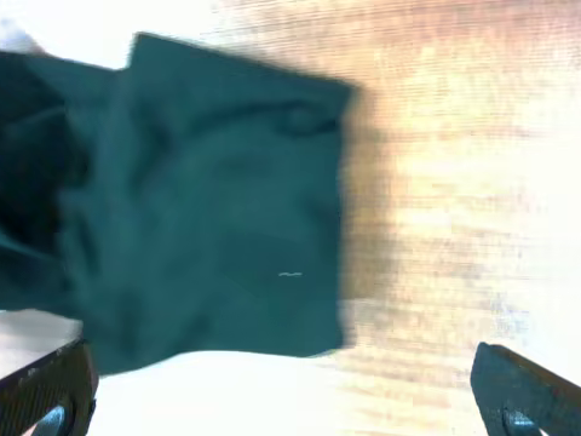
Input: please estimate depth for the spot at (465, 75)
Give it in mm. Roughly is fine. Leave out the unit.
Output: 193
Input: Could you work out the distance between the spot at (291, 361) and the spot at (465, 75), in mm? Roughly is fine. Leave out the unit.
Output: 189
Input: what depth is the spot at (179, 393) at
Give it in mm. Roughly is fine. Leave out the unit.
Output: 269
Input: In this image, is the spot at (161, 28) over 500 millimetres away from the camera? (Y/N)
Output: N.
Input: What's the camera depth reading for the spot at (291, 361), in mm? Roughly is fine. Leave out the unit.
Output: 244
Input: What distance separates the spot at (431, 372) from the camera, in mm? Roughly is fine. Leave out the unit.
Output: 222
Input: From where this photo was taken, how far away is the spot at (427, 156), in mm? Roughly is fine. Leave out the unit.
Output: 204
